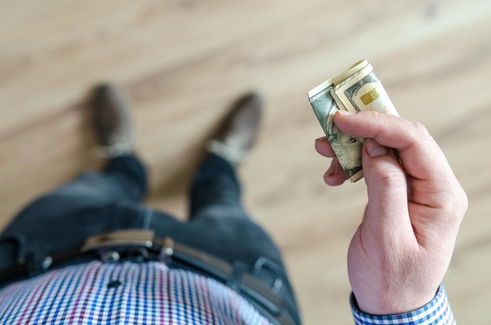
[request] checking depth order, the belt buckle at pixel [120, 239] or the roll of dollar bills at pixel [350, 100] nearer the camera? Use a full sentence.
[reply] Measured from the camera, the closer of the belt buckle at pixel [120, 239] and the roll of dollar bills at pixel [350, 100] is the roll of dollar bills.
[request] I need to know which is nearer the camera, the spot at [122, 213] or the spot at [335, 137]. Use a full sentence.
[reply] Of the spot at [122, 213] and the spot at [335, 137], the shallower in depth is the spot at [335, 137].
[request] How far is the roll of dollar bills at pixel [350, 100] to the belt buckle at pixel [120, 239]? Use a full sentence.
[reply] distance from the roll of dollar bills at pixel [350, 100] to the belt buckle at pixel [120, 239] is roughly 239 mm
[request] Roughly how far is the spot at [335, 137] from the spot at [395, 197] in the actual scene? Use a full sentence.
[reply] A string stretched from the spot at [335, 137] to the spot at [395, 197] would measure 60 mm.
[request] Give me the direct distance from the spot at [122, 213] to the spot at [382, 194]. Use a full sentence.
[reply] A string stretched from the spot at [122, 213] to the spot at [382, 194] would measure 296 mm.
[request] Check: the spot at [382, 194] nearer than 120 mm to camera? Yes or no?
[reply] No
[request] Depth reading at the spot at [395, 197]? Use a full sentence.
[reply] From the lens, the spot at [395, 197] is about 285 mm away.
